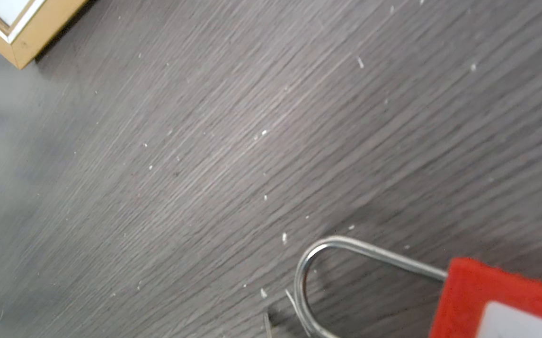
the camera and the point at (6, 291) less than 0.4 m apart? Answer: yep
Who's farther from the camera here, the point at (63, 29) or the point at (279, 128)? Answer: point at (63, 29)
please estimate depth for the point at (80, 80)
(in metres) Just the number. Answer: 0.256
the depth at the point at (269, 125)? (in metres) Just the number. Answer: 0.131
